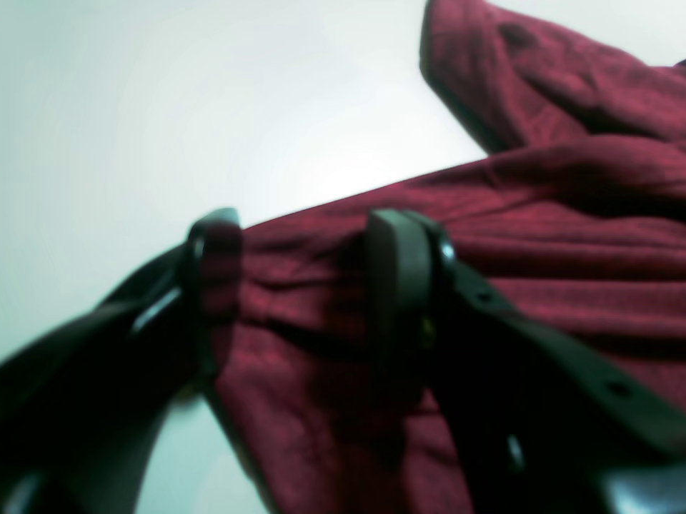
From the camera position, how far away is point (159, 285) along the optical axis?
80 millimetres

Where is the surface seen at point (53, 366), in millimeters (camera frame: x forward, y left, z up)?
(53, 43, -16)

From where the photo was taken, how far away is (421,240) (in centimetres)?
8.9

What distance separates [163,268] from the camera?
3.33 inches

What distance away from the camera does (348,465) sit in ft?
0.364

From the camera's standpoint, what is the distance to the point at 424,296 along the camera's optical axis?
0.088 m

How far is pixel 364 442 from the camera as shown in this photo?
110 mm

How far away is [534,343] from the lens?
0.221 ft

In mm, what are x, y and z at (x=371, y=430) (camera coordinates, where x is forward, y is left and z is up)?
(110, -8, -49)

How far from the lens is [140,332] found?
71mm

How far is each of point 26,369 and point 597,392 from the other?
0.271 feet

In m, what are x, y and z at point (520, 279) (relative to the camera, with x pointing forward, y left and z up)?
(0.137, -0.059, -0.008)

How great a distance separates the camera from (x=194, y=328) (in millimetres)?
89
